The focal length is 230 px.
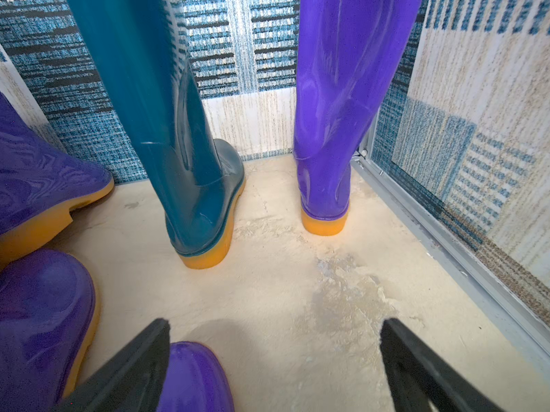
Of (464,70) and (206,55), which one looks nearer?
(464,70)

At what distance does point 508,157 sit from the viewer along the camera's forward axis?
0.815ft

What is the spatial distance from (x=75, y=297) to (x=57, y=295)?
0.50 inches

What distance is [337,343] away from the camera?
0.20m

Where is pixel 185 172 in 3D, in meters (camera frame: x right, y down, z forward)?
(-0.078, -0.027, 0.203)

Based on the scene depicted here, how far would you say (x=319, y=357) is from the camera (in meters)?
0.20

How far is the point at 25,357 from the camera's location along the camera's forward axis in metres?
0.16

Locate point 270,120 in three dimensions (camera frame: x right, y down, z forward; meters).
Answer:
(-0.009, -0.158, 0.459)

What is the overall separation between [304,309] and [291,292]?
0.071 feet

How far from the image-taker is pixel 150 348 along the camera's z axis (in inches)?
3.24

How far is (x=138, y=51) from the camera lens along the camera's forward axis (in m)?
0.13

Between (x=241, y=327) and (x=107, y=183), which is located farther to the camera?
(x=107, y=183)

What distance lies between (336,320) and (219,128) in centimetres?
37.2

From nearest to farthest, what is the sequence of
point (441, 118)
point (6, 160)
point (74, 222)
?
point (6, 160) → point (441, 118) → point (74, 222)

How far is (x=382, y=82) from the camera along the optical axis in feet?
0.57

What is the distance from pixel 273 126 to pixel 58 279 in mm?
384

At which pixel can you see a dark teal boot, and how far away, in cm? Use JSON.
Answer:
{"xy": [177, 142], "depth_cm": 18.3}

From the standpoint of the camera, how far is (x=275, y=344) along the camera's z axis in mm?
204
